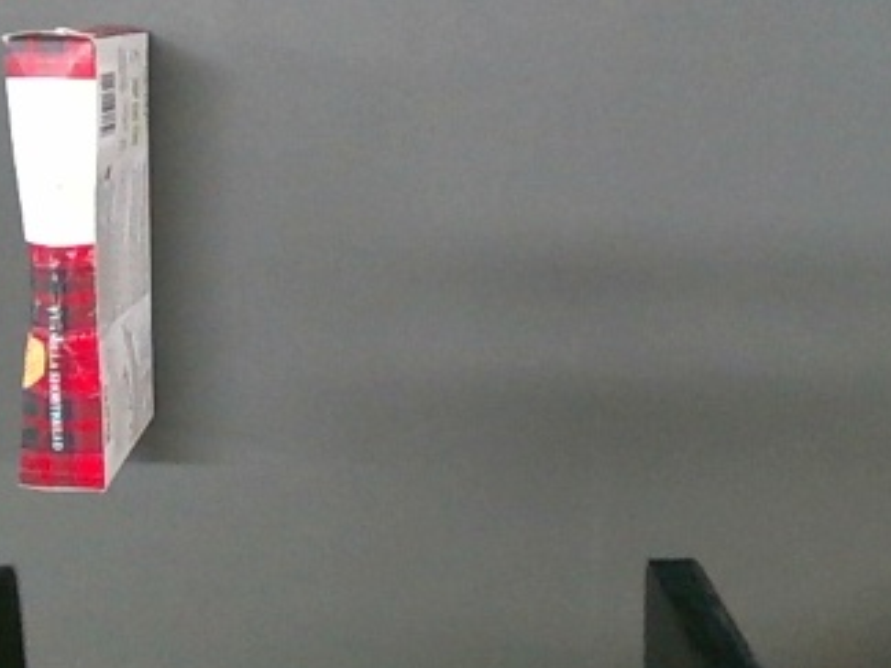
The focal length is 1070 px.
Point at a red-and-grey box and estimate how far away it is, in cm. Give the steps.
Position in the image: (81, 259)
Edge pixels: (74, 28), (88, 489)
Size in pixels = √((88 − 74)² + (489 − 28)²) = 461 px
Real size ≈ 19.9 cm
Depth = focal length × real size / size in pixels = 1070 × 19.9 / 461 = 46.2 cm
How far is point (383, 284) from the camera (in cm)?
54.6
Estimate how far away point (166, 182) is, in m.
0.534
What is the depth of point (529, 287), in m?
0.546
